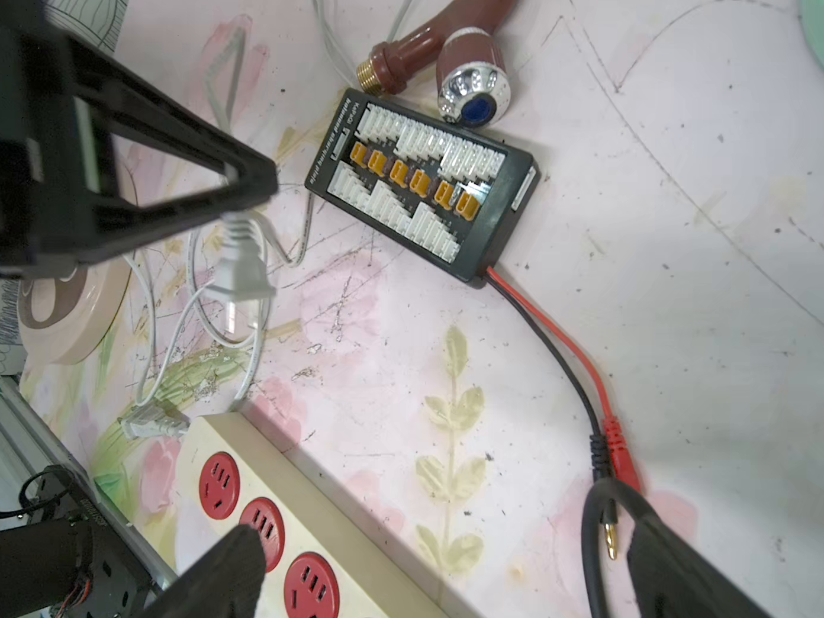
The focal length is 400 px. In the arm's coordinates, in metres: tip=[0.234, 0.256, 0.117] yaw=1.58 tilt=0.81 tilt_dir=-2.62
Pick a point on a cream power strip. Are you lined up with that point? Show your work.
Cream power strip: at (321, 509)
Spot straight below the gripper: (546, 477)
Offset right in the picture ≈ -0.128 m
Offset up in the picture ≈ -0.025 m
Picture right, in the arm's axes = (cos(yaw), sin(yaw)) = (cos(1.58), sin(1.58)) = (-0.009, 1.000)
Picture up, in the arm's axes = (-sin(yaw), cos(yaw)) = (-1.000, -0.009)
Move = offset right × picture right + offset up × picture up = -0.128 × (-0.009, 1.000) + (-0.025) × (-1.000, -0.009) = (0.026, -0.128) m
New position = tip + move = (0.234, 0.256) + (0.026, -0.128) = (0.260, 0.128) m
Distance to move = √(0.026² + (-0.128)²) = 0.131 m
Lined up (within 0.02 m)? 0.131 ≥ 0.02, so no
